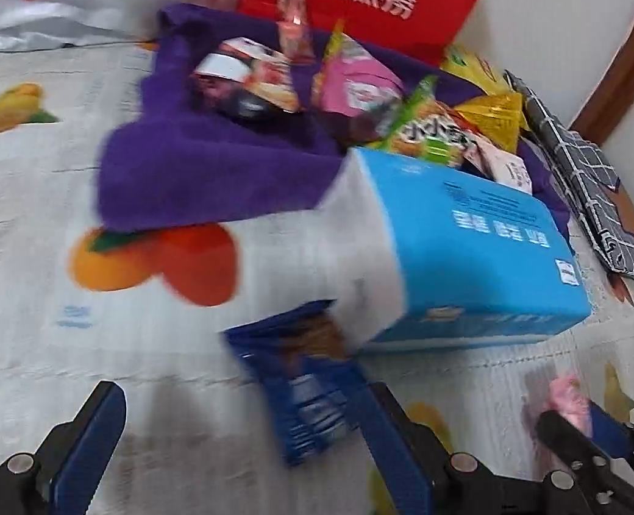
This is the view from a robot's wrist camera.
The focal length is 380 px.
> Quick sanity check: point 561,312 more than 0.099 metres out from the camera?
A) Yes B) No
A
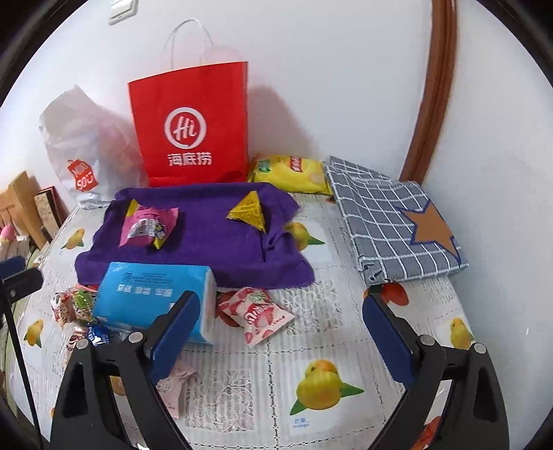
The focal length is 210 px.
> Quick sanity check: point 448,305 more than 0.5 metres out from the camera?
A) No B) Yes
A
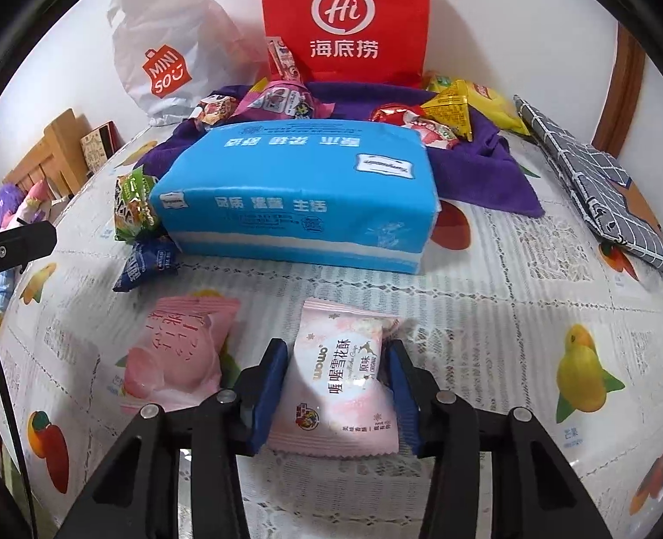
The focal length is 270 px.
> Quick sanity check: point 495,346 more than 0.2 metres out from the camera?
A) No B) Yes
A
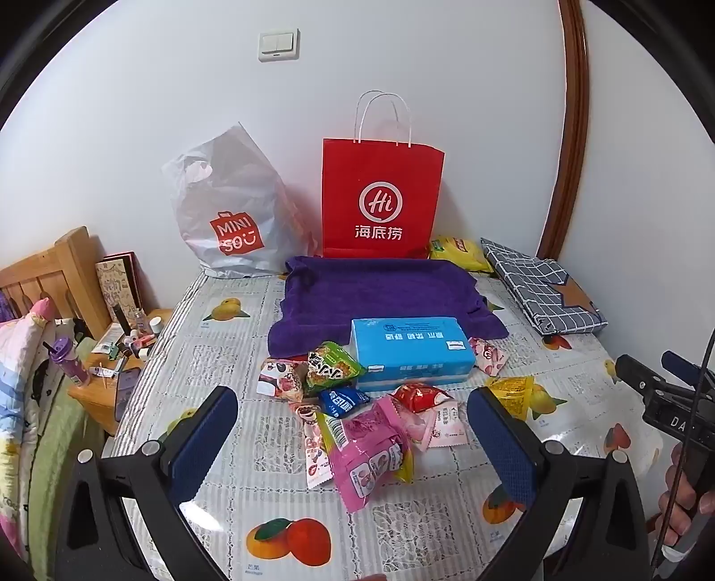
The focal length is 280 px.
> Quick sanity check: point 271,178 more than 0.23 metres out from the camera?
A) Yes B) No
A
